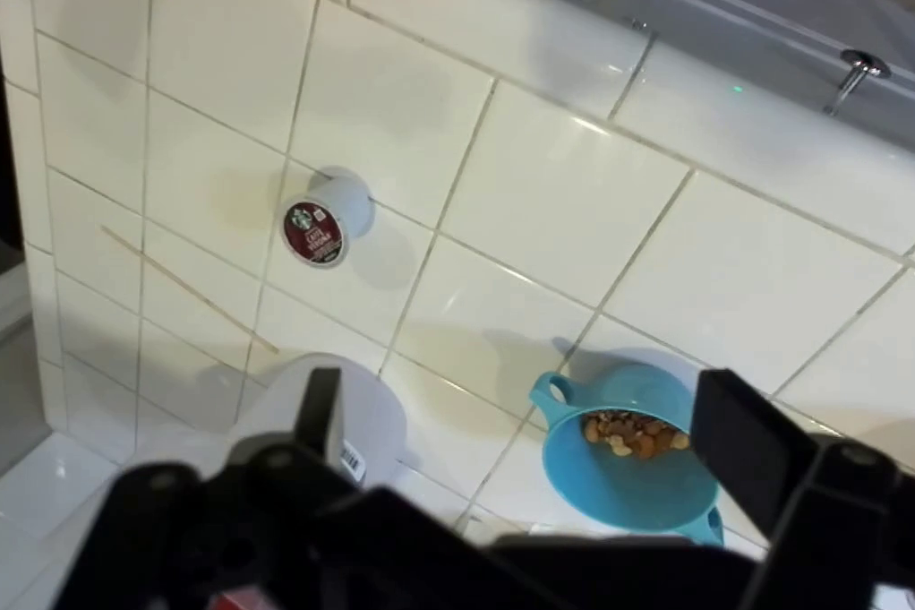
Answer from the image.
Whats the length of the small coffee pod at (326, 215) Maybe 2.5 inches.
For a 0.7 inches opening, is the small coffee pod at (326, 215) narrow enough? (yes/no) No.
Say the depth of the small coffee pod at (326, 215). Roughly 15.3 inches.
